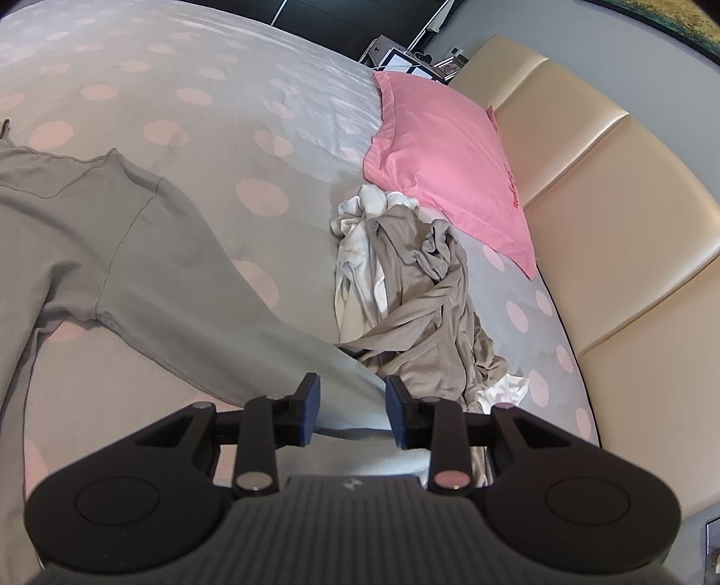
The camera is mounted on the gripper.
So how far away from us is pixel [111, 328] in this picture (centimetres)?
Looking through the camera, pixel [111, 328] is about 22.6 centimetres away.
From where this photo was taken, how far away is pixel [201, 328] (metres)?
From the lens, pixel [201, 328] is about 0.276 metres away.
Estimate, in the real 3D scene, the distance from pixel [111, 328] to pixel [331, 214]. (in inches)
The 3D distance between pixel [111, 328] and pixel [331, 214] comes to 12.9 inches.
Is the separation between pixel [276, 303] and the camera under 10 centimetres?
nope
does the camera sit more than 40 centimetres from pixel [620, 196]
yep
